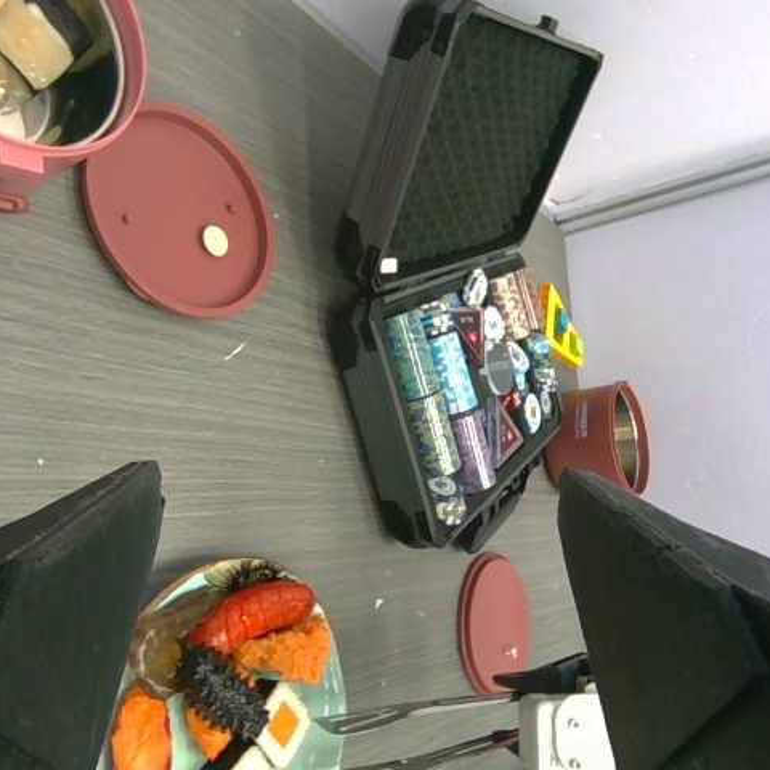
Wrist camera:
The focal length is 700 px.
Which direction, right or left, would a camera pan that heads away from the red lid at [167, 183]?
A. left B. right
B. right
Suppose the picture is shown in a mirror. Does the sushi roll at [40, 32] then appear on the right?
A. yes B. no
A. yes
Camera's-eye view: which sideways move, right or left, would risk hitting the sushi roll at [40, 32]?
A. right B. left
B. left
